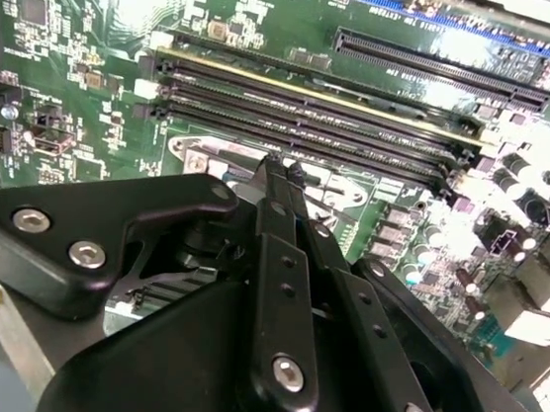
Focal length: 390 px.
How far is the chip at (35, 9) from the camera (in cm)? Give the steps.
True span ≈ 1.2 cm
Endpoints: (19, 6), (45, 12)
Apparent span = √((45 − 19)² + (12 − 6)²) = 27 px
Depth = focal length × true span / apparent span = 390 × 1.2 / 27 = 17.3 cm
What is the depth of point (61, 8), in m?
0.17
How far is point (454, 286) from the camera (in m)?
0.22
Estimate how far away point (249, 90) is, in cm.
17.4
